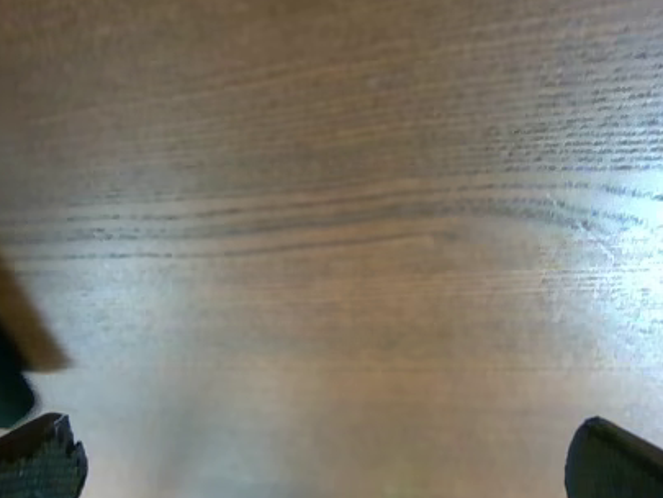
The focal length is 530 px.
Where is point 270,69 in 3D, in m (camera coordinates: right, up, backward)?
(-0.019, 0.058, -0.170)

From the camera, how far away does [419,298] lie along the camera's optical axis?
219 millimetres

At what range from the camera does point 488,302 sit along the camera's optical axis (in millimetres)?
214

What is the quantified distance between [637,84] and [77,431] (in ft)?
1.17

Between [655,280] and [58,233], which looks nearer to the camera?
[655,280]

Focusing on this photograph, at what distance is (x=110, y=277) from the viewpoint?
24.4 centimetres

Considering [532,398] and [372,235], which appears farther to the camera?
[532,398]

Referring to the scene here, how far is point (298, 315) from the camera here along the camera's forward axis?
0.778ft

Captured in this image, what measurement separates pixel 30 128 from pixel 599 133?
202 millimetres

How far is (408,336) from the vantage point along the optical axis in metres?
0.23

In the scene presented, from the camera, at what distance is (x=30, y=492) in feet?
0.26

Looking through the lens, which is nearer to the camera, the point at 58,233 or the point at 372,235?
the point at 372,235

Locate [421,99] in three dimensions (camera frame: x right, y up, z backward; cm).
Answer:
(2.8, 4.7, -16.8)

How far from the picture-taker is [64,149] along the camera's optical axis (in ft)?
0.67

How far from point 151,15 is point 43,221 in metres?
0.11

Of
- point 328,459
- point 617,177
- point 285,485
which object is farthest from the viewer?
point 285,485

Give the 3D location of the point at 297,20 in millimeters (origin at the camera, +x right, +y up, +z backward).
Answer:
(-10, 69, -159)

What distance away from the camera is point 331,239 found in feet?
0.68

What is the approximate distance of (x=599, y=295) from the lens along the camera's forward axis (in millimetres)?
202

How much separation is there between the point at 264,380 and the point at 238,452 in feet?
0.26

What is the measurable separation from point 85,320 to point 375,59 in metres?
0.20

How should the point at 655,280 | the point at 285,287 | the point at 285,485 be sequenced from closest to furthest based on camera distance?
1. the point at 655,280
2. the point at 285,287
3. the point at 285,485

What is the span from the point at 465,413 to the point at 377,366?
0.05 m
